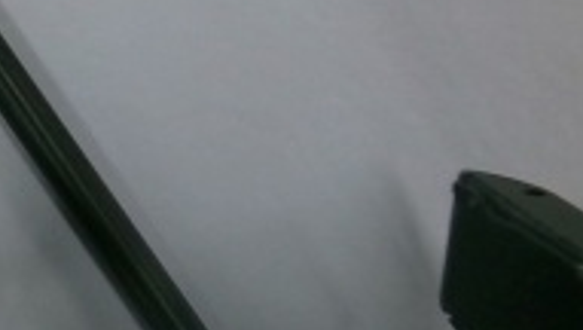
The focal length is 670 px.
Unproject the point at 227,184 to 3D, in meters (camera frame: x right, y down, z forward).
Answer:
(-0.011, 0.003, 0.113)

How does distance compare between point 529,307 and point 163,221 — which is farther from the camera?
point 163,221

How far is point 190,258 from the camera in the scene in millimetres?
110

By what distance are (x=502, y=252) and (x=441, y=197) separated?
35mm

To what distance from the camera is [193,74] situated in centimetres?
11.3

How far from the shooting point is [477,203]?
0.297 ft

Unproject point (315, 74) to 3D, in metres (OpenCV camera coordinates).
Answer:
(0.004, -0.016, 0.118)

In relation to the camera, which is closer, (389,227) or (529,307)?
(529,307)

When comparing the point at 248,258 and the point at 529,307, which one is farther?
the point at 248,258

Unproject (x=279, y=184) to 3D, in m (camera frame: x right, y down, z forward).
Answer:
(-0.003, 0.003, 0.115)

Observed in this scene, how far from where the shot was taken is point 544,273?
7.9 centimetres

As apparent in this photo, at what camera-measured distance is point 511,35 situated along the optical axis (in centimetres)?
12.6

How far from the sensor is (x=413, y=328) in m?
0.118

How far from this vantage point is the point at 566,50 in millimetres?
128

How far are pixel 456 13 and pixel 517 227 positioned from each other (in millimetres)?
53

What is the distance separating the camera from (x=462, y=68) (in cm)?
12.4

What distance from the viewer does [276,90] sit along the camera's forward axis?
0.116 meters

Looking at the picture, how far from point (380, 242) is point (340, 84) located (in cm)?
2.8

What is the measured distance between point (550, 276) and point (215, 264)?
52 mm

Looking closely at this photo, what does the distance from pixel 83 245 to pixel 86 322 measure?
0.50 inches
